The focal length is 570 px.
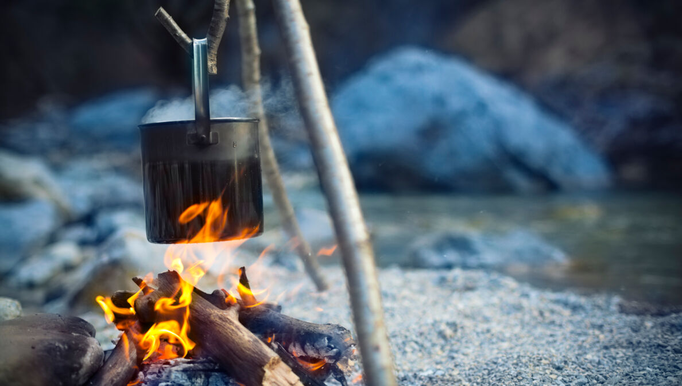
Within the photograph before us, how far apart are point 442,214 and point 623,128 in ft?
23.2

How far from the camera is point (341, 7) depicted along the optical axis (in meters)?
16.5

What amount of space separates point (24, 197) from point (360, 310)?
19.9 feet

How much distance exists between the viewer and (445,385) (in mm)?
2229

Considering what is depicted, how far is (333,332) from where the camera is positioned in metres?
1.98

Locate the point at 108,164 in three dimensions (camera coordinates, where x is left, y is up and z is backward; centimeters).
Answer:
(488, 59, -1202)

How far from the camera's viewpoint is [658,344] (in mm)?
2525

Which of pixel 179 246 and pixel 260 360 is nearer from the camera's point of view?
pixel 260 360

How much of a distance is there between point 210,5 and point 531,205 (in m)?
7.76

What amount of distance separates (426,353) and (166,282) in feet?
4.41

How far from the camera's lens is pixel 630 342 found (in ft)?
8.61

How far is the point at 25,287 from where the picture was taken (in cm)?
477

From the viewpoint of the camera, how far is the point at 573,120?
13.4 meters

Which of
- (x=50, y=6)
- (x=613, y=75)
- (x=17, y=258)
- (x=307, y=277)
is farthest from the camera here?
(x=50, y=6)

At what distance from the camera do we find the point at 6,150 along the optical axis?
12.7 metres

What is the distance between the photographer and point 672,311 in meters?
3.28

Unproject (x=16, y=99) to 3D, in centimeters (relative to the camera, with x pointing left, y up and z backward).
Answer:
(968, 279, -1709)

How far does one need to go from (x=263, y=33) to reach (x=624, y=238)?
12.4m

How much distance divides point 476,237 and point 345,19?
12.4m

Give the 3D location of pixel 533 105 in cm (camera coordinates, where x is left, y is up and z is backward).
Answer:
(-411, 186, -1223)

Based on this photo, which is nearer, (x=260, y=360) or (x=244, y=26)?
(x=260, y=360)

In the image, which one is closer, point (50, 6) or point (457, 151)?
point (457, 151)

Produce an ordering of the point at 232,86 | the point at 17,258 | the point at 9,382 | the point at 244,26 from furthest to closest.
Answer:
the point at 232,86
the point at 17,258
the point at 244,26
the point at 9,382
